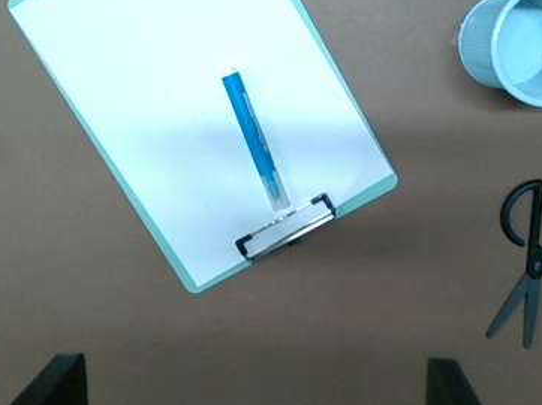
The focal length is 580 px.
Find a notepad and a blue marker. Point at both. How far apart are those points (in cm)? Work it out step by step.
Notepad: at (181, 2), depth ~ 49.5 cm
Blue marker: at (238, 96), depth ~ 49.7 cm
Difference in the image plane ~ 9.4 cm
Depth difference = 49.7 - 49.5 = 0.2 cm
Distance = sqrt(difference in the image plane**2 + depth difference**2) = sqrt(9.4**2 + 0.2**2) = 9.4 cm
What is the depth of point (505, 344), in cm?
55.5
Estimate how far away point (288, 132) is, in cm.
51.5
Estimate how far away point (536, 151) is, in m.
0.518
